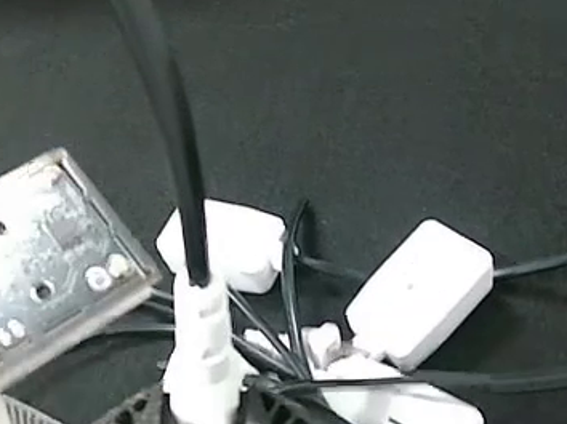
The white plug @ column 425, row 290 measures 3.3 centimeters across.
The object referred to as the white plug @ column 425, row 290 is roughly 5.4 centimeters long.
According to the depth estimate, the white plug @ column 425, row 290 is 24.9 centimeters from the camera.
